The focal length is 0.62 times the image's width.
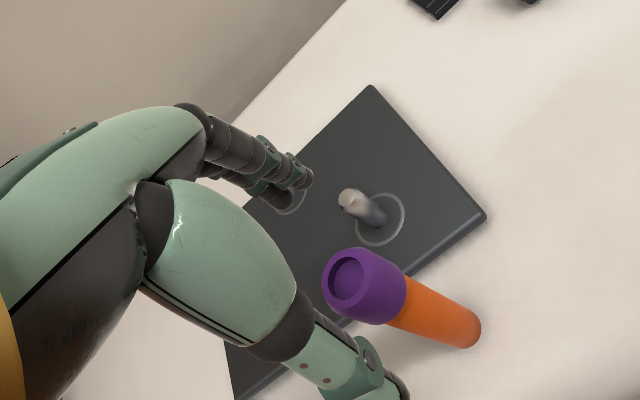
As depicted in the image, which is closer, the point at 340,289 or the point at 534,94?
the point at 340,289

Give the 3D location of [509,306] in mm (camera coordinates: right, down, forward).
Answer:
(99, 56, 209)

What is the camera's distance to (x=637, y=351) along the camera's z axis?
0.18 meters

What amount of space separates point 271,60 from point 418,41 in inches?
11.05

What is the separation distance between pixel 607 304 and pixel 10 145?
63.9 centimetres

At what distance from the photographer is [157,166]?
8.3 centimetres

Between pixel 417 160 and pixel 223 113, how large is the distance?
0.39 m

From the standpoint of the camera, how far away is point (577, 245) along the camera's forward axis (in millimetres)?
200

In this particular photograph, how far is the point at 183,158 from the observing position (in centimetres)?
9.3

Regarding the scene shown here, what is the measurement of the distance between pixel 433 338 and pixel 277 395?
0.469 ft

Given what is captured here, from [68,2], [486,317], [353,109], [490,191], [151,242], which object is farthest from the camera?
[68,2]

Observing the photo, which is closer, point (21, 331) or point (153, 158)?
point (21, 331)

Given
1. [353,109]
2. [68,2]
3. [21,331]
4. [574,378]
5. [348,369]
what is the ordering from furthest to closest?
[68,2] > [353,109] > [574,378] > [348,369] > [21,331]

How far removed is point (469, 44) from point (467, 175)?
0.11 meters

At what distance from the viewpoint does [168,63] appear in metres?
0.52

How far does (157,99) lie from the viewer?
542 millimetres

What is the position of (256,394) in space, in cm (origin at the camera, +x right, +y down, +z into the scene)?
(-4.6, 14.2, 29.2)

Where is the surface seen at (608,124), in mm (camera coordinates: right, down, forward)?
(153, -40, 213)

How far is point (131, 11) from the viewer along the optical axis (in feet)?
1.51

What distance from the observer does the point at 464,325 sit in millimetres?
197

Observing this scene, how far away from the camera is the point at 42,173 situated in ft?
0.21

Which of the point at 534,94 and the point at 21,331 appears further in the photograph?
the point at 534,94

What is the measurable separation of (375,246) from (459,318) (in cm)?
8.2
